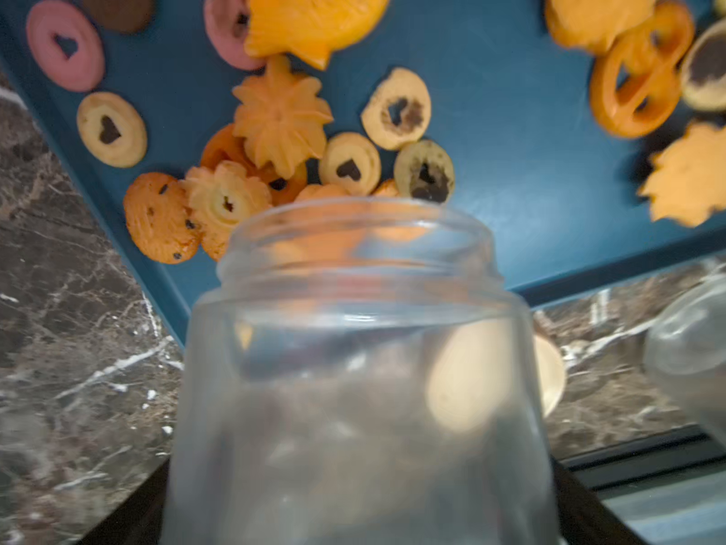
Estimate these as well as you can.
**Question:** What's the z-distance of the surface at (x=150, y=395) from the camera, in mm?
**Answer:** Approximately 210 mm.

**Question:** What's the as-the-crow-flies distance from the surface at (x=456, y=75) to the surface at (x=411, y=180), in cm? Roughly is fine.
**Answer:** Approximately 5 cm.

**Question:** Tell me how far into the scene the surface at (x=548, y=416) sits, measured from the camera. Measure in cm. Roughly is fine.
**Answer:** 22 cm.

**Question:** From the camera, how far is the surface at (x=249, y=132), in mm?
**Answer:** Looks like 130 mm.

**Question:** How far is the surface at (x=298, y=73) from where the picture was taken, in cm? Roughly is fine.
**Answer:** Somewhere near 13 cm.

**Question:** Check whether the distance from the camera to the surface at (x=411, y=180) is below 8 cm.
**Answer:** no

